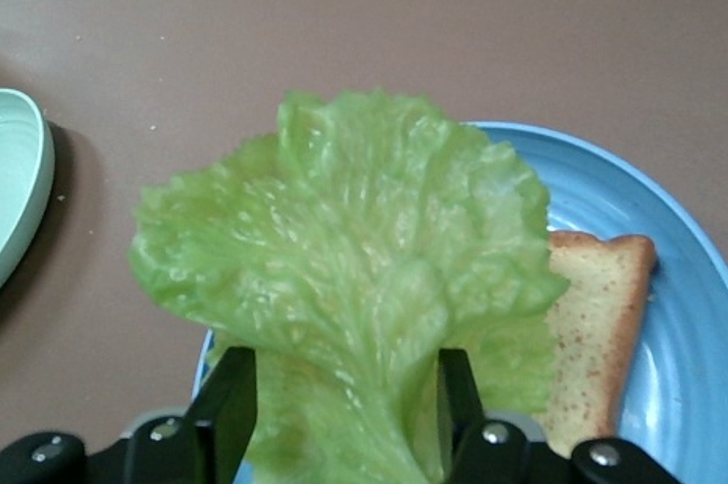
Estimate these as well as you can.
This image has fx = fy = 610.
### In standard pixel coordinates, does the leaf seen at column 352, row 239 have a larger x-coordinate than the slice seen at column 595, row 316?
no

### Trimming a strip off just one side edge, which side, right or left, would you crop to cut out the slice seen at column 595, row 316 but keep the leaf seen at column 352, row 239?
right

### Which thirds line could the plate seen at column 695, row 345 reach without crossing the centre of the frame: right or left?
right

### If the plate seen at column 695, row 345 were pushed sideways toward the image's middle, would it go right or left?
left

